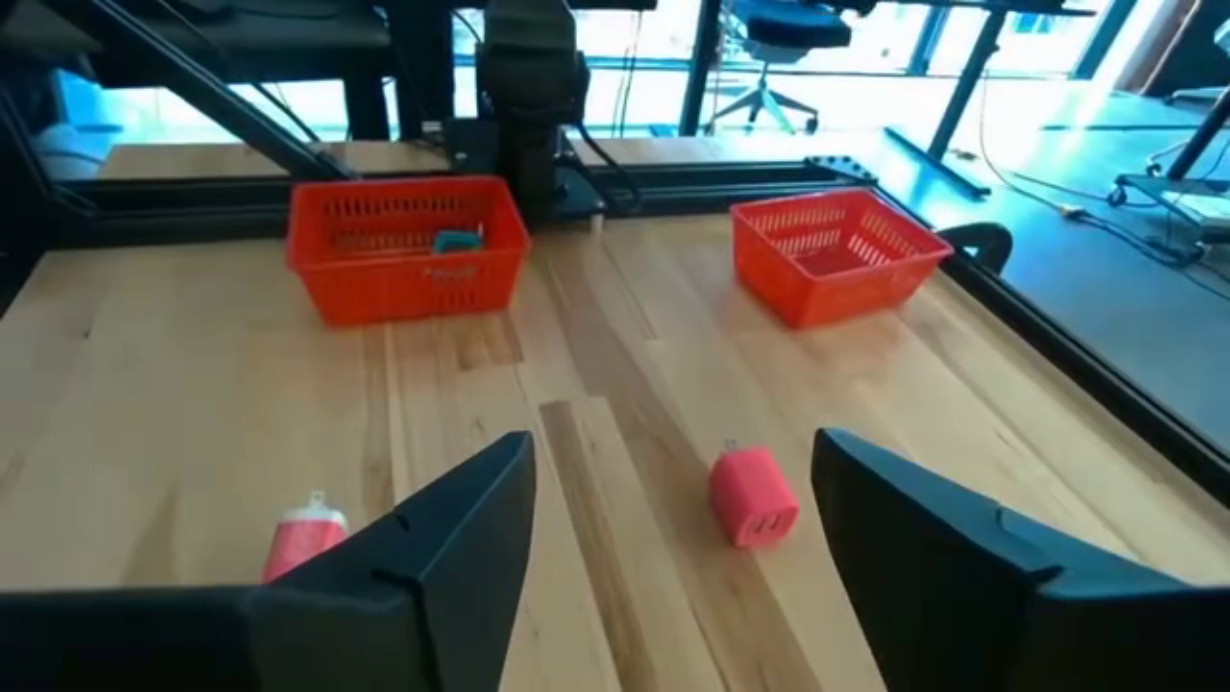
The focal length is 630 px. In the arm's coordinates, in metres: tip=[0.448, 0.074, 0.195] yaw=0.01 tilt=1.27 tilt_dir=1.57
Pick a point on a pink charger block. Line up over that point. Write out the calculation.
Pink charger block: pixel (754, 500)
Going straight down, the gripper lands: below the image
Offset right in the image ≈ 0.063 m
Offset up in the image ≈ 0.127 m
Image right, in the arm's axes = (cos(yaw), sin(yaw)) = (cos(0.01), sin(0.01)) = (1.000, 0.010)
Image up, in the arm's axes = (-sin(yaw), cos(yaw)) = (-0.010, 1.000)
Move = offset right · image right + offset up · image up = 0.063 · (1.000, 0.010) + 0.127 · (-0.010, 1.000) = (0.062, 0.128) m
Target = tip + move = (0.448, 0.074) + (0.062, 0.128) = (0.510, 0.202) m
Distance to move = √(0.062² + 0.128²) = 0.142 m
Lined up to begin with (within 0.02 m)? 0.142 ≥ 0.02, so no
